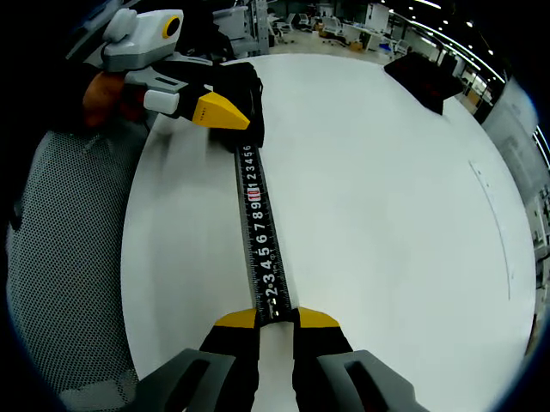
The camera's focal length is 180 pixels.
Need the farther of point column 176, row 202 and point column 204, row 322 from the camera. point column 176, row 202
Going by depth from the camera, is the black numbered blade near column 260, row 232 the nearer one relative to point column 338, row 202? yes
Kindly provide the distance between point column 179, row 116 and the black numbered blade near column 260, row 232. 13.0 centimeters
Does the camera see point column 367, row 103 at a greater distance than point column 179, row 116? yes
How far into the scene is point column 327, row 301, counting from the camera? 12.6 centimeters
